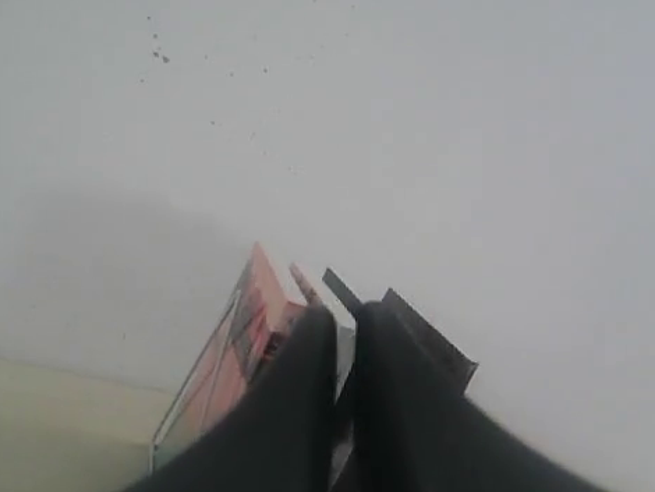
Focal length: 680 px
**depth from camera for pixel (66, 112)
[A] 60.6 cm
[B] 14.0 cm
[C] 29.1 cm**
A

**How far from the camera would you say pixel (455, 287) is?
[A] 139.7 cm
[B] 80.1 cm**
B

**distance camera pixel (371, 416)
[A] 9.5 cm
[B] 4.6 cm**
A

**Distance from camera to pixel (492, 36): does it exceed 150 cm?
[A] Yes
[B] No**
B

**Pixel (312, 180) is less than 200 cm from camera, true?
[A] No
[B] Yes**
B

